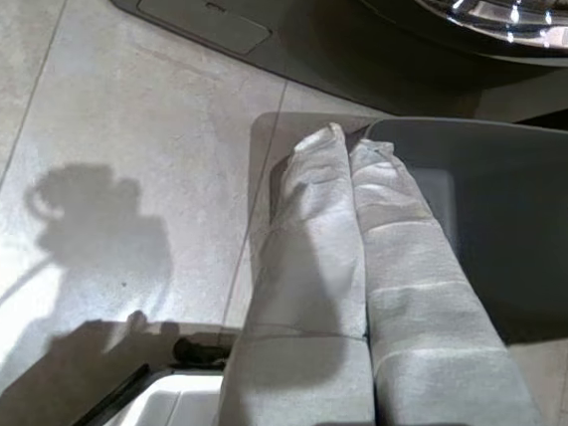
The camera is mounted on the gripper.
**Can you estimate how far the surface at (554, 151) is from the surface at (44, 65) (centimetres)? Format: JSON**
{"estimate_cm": 69.9}

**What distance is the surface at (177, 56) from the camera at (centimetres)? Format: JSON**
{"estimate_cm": 93.2}

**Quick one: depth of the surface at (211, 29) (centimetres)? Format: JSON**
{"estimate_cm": 86.7}

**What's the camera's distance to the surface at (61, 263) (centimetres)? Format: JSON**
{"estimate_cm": 84.8}

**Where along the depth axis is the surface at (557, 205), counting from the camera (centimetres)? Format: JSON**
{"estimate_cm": 90.7}

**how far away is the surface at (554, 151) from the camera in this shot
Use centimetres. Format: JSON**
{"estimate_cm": 89.0}

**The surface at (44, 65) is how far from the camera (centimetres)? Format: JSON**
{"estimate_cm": 85.5}

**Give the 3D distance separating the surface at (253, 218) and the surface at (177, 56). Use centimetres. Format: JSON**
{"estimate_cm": 25.9}

